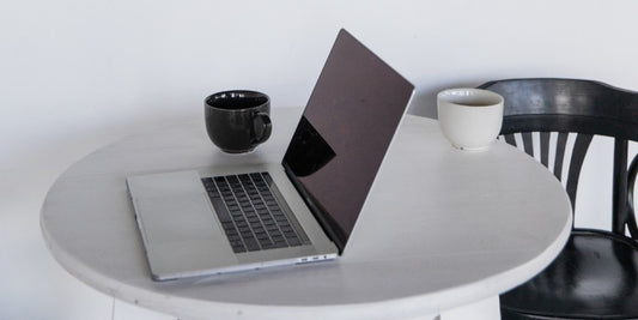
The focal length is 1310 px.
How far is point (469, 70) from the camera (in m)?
2.523
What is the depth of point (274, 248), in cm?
169.7
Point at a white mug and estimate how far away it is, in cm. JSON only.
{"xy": [469, 116], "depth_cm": 202.7}
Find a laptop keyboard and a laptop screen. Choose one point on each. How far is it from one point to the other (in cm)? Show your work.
Laptop keyboard: pixel (251, 212), depth ≈ 181.3 cm
Laptop screen: pixel (345, 133), depth ≈ 181.5 cm
Offset across the image ≈ 17.0 cm
Depth offset = 181.5 − 181.3 = 0.2 cm
Distance = √(offset across the image² + depth offset²) = √(17.0² + 0.2²) = 17.0 cm
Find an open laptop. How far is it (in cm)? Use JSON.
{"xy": [280, 191], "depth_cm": 189.1}
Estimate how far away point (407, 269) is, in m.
1.667
